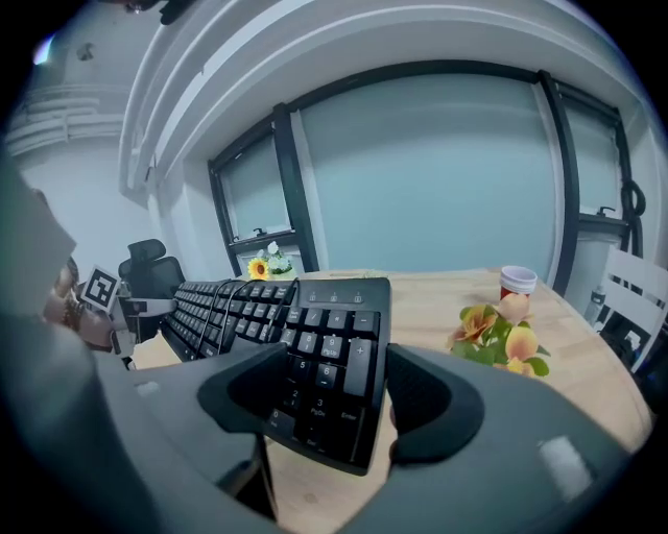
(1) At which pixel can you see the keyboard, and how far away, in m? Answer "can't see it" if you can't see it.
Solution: (332, 355), 0.102 m
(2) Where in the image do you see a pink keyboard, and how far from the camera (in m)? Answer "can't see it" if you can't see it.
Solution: can't see it
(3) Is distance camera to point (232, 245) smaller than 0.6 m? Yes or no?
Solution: No
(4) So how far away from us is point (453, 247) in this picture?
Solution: About 0.735 m
